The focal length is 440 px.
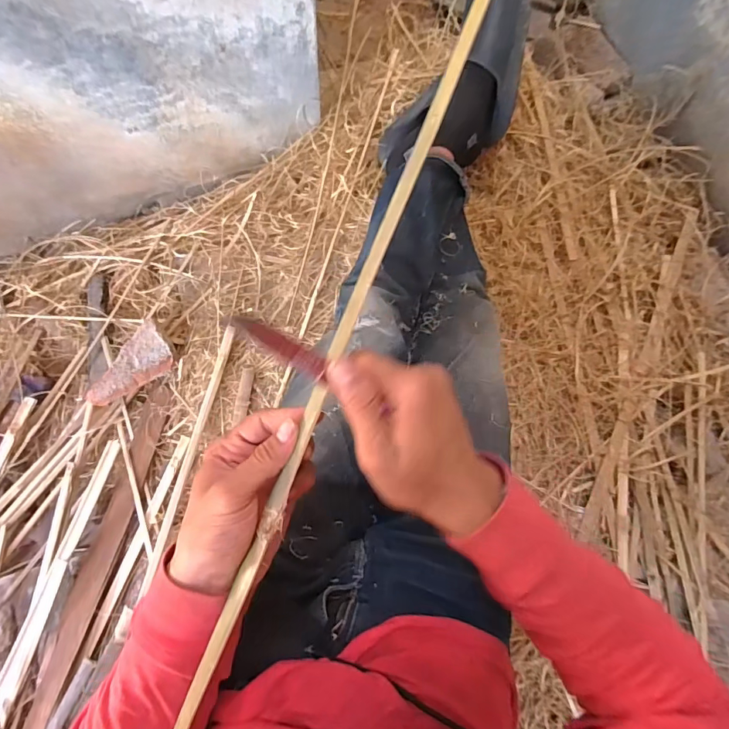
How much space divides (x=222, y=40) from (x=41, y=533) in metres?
0.90

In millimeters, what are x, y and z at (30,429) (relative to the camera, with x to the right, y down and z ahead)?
(-642, 127, 781)

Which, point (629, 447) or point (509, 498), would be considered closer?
point (509, 498)

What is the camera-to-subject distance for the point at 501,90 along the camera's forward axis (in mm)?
835

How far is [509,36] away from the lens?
77.7 centimetres

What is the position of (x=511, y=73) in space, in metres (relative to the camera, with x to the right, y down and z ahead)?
(0.249, -0.501, 0.820)

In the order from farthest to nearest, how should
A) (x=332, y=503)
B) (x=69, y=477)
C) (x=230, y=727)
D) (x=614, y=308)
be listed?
(x=614, y=308), (x=69, y=477), (x=332, y=503), (x=230, y=727)

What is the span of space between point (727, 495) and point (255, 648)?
2.812ft

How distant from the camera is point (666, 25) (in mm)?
959

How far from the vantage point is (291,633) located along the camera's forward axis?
387 mm

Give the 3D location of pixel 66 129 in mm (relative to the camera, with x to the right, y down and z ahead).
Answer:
(-499, -388, 709)

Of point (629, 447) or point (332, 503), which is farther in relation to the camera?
point (629, 447)

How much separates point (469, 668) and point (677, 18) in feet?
3.90

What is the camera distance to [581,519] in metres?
0.79

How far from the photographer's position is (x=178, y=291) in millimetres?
867

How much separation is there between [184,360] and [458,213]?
572 mm

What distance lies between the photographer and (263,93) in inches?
30.91

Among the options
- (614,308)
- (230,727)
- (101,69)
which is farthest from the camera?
(614,308)

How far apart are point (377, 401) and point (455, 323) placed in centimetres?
39.6

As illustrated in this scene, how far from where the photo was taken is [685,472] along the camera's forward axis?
79.5cm

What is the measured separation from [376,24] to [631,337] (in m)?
0.89

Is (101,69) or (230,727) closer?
(230,727)

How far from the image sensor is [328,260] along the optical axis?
900 millimetres
